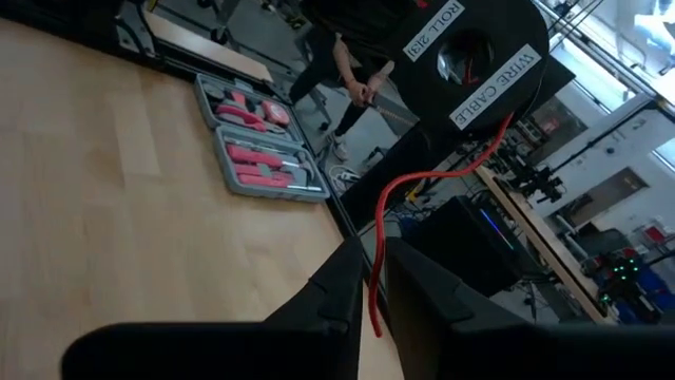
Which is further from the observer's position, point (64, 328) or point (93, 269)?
point (93, 269)

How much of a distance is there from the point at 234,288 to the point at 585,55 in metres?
5.352

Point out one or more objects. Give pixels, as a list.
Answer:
- single red wire (379,254)

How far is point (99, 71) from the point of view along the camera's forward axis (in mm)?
471

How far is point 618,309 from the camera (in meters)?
2.135

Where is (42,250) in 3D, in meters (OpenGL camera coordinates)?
(-0.259, -0.051, -0.294)

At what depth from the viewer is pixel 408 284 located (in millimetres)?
79

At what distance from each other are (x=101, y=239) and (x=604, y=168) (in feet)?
15.552

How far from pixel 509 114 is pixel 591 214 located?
4.606m

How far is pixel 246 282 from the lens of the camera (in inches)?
16.42

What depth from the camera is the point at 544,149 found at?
458.9 centimetres

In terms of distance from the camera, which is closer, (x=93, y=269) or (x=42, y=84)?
(x=93, y=269)

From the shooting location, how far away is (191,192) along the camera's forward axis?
0.446 metres

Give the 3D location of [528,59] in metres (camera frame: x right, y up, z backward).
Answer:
(0.082, 0.058, -0.149)

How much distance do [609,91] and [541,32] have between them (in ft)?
17.161

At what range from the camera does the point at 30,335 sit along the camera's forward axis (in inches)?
10.06

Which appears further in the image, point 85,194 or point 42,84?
point 42,84

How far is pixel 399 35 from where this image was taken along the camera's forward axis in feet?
0.586
